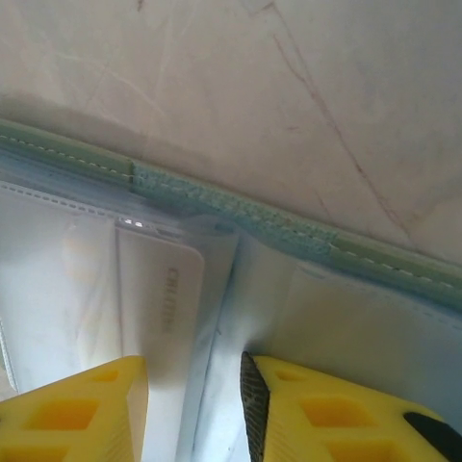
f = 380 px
Going by the hand-eye camera, the hand must shift toward the pale credit card at x=163, y=297 up.
The lateral move that lines the hand up with the pale credit card at x=163, y=297 is 0.008 meters to the left.
The picture puts the pale credit card at x=163, y=297 at a depth of 0.085 meters.
